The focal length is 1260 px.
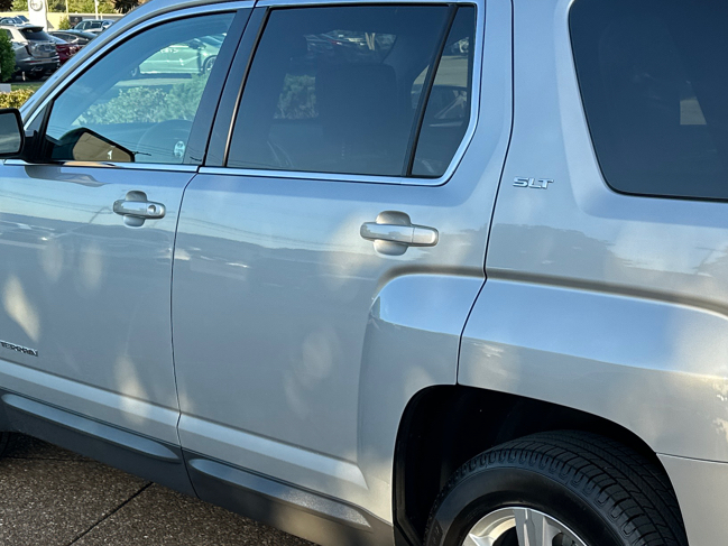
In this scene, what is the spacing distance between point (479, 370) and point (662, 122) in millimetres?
676

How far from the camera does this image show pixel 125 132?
4.18 meters

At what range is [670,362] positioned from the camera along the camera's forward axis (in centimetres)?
242

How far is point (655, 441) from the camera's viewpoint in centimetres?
246

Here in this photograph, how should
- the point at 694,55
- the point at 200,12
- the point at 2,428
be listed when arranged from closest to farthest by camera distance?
the point at 694,55, the point at 200,12, the point at 2,428

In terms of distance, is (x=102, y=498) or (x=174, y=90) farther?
(x=102, y=498)

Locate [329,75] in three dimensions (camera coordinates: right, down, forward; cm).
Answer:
(-9, -53, 346)

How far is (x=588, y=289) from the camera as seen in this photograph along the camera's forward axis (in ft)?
8.59

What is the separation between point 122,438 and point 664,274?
220 centimetres

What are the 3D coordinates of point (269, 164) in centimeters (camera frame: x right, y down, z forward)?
(-25, -30, 356)

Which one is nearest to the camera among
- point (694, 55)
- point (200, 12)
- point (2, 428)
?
point (694, 55)

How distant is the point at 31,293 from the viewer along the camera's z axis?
14.4 feet

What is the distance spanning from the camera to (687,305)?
2425 millimetres

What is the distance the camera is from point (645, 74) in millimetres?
2651

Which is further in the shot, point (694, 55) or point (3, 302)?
point (3, 302)

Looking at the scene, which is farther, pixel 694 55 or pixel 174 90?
pixel 174 90

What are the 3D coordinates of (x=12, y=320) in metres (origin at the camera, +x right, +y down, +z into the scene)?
(-1.20, 0.17, 4.51)

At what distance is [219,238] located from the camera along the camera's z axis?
3572mm

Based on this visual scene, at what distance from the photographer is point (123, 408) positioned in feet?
13.4

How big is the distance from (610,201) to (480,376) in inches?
19.6

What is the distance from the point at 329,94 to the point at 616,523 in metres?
1.48

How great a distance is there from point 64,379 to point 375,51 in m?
1.69

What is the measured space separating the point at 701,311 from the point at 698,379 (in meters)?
0.13
